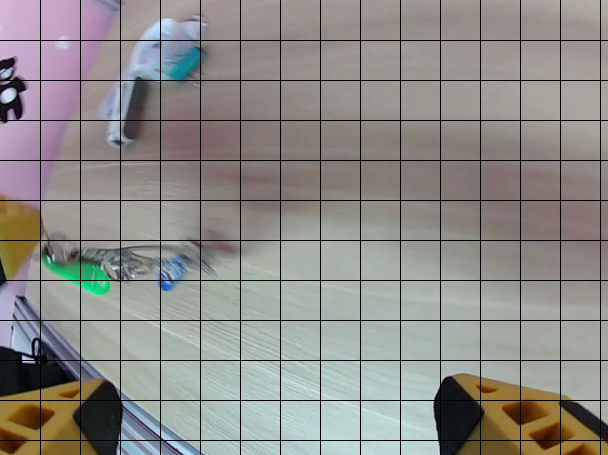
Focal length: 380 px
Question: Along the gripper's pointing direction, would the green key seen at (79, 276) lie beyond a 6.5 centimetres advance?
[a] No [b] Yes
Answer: b

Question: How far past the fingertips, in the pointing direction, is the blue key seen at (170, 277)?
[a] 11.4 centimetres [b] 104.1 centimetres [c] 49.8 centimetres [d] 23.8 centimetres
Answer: d

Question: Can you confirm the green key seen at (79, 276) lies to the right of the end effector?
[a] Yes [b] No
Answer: b

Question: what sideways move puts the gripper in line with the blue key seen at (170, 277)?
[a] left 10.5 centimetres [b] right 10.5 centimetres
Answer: a

